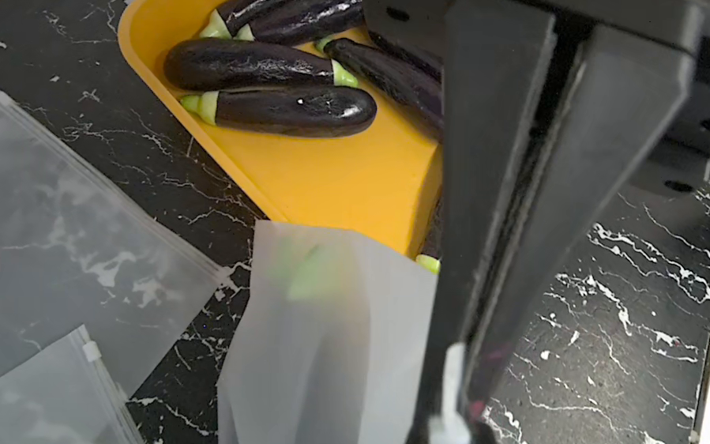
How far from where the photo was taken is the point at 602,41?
0.280 feet

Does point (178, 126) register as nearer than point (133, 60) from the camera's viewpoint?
No

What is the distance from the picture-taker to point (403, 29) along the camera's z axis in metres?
0.112

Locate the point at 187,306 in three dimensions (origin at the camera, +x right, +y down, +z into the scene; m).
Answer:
(-0.118, 0.054, 0.432)

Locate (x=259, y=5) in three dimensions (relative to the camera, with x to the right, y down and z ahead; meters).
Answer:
(-0.084, -0.187, 0.488)

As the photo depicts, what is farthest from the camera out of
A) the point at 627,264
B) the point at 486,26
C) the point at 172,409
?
the point at 627,264

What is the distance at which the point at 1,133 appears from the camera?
1.546 ft

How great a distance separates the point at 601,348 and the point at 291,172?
0.296 meters

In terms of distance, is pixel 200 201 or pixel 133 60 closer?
pixel 133 60

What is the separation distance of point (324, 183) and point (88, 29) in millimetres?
252

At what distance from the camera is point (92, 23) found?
20.17 inches

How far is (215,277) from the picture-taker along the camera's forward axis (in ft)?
1.441

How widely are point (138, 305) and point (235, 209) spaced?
0.092 meters

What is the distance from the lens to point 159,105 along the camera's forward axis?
0.487 meters

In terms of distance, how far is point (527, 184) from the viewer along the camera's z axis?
94mm

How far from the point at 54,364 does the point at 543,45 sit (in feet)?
1.370

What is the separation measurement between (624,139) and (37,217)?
1.503 feet

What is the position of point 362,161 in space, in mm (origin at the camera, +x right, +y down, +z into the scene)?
(9, -52, 471)

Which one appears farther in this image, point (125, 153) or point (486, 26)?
point (125, 153)

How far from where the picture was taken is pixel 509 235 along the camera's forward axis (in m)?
0.091

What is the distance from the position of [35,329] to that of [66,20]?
25.6cm

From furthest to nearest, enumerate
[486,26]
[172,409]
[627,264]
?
1. [627,264]
2. [172,409]
3. [486,26]

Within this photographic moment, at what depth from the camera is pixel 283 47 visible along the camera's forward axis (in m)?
0.472
